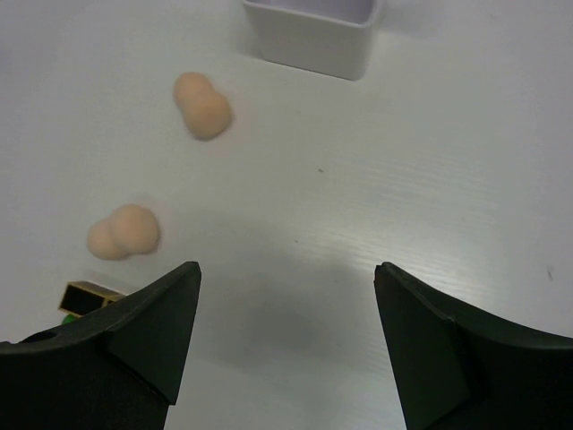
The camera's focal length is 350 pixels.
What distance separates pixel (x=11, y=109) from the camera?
0.327m

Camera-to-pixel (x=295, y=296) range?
0.274m

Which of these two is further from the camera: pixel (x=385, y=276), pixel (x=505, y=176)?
pixel (x=505, y=176)

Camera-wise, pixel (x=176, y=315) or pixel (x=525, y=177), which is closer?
pixel (x=176, y=315)

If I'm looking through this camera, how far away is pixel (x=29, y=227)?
0.308m

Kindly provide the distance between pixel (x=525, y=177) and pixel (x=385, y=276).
0.200m

